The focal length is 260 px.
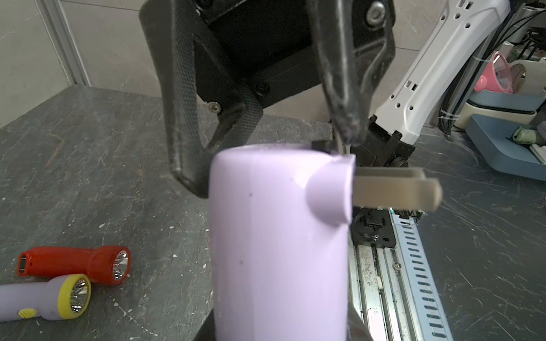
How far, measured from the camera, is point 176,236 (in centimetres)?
41.6

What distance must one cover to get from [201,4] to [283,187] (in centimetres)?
9.0

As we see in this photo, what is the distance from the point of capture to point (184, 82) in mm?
91

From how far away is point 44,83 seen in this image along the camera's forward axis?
0.672 m

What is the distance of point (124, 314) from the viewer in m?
0.334

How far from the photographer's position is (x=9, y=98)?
0.599 metres

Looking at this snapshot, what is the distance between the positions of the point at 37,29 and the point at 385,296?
0.899 metres

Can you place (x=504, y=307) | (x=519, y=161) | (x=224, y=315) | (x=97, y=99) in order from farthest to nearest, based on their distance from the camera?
1. (x=97, y=99)
2. (x=519, y=161)
3. (x=504, y=307)
4. (x=224, y=315)

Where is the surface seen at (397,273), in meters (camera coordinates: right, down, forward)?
(0.188, 0.146, 0.393)

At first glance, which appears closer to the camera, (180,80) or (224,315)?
(224,315)

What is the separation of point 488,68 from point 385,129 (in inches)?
18.85

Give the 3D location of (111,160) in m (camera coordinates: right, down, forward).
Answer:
(-0.317, -0.019, 0.532)

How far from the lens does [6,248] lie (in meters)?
0.388

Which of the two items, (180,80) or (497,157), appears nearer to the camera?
(180,80)

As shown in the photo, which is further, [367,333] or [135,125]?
[135,125]

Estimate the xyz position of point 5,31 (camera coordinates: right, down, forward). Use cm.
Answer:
(-56.3, -27.3, 57.7)

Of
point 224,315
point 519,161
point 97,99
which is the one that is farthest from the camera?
point 97,99

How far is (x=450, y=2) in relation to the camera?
322mm

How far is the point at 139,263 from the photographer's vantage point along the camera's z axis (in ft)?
1.255

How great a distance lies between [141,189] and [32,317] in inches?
8.32

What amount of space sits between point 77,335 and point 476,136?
0.845m

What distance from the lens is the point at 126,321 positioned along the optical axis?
1.080ft

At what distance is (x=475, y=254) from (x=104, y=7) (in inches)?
36.25
